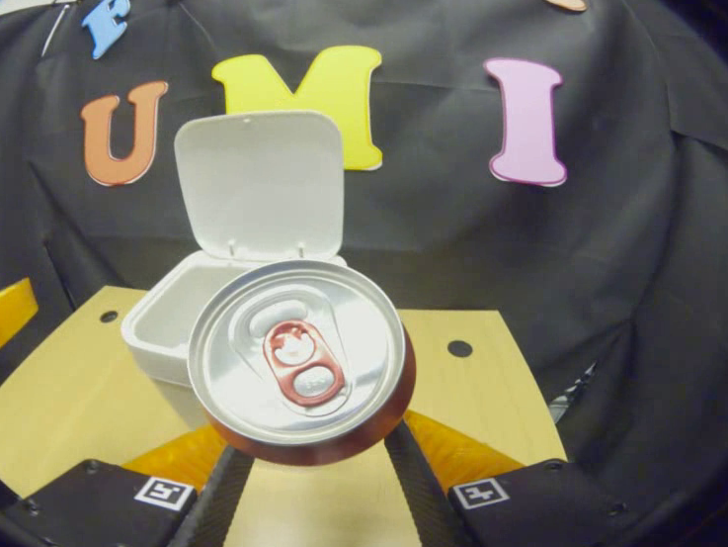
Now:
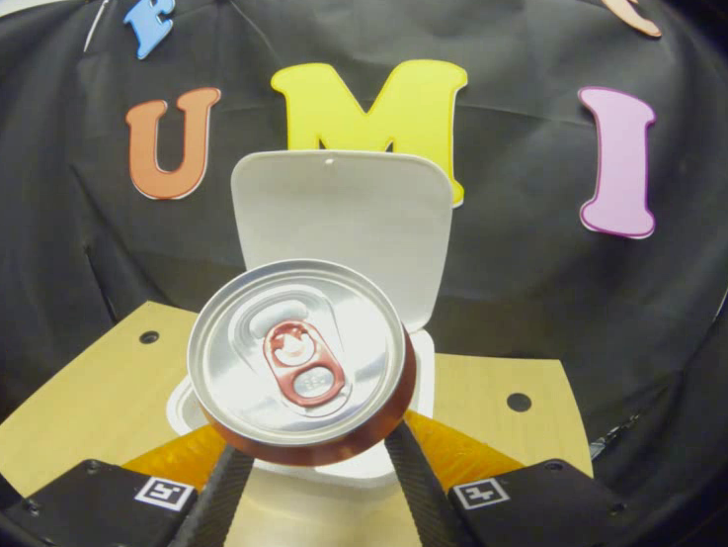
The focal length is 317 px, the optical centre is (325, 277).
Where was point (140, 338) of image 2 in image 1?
[101, 318]
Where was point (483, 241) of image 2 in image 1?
[401, 198]
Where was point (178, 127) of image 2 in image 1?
[129, 118]
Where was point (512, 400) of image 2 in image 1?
[452, 346]
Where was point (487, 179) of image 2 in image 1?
[401, 143]
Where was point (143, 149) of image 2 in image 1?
[97, 141]
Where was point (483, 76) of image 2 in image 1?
[397, 56]
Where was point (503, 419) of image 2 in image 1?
[445, 365]
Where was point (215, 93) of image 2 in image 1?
[163, 86]
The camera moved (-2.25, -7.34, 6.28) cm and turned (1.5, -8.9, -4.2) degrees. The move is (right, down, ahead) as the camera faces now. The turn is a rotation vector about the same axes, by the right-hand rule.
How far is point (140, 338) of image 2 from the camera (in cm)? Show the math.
Same point in image 1: (101, 318)
Lens distortion: too large to triangulate
Estimated depth: about 66.4 cm
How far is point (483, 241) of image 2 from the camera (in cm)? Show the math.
Same point in image 1: (401, 198)
Lens distortion: too large to triangulate
Estimated depth: about 48.3 cm
